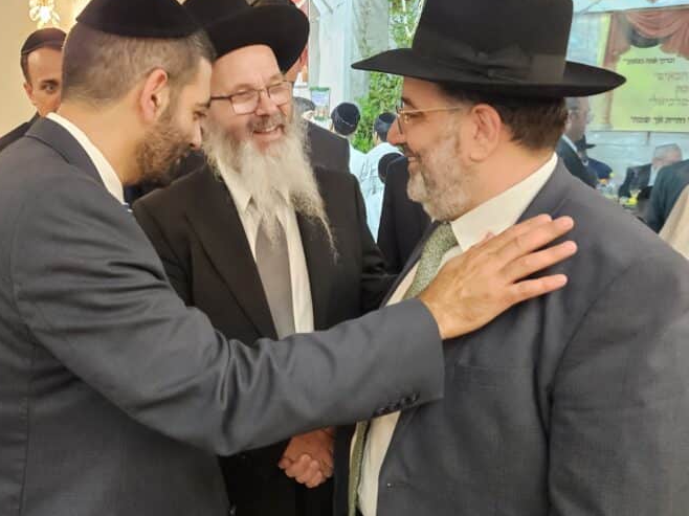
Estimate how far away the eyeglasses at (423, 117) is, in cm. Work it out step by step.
Opposite edges: (391, 133), (464, 106)
True span ≈ 10.1 cm
Apparent span = √((464 − 391)² + (133 − 106)²) = 78 px
Focal length ≈ 710 px
Depth = focal length × true span / apparent span = 710 × 10.1 / 78 = 91.9 cm
